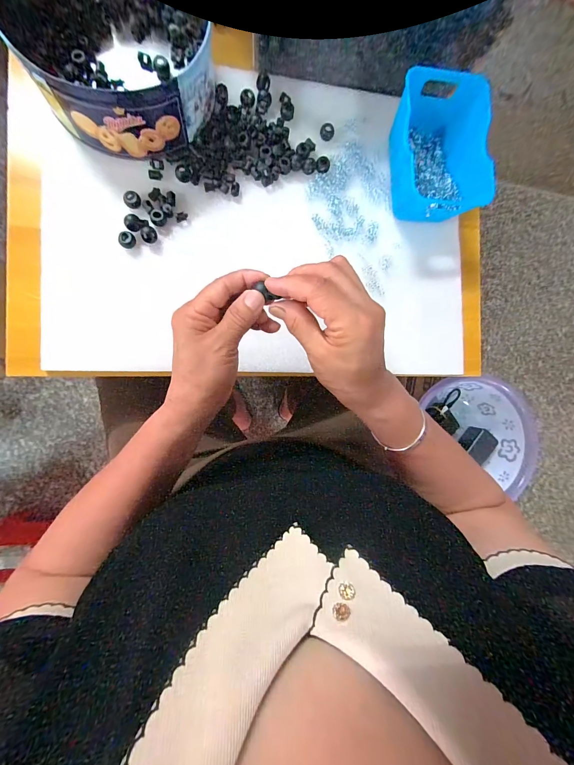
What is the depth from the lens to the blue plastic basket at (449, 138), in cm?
35.6
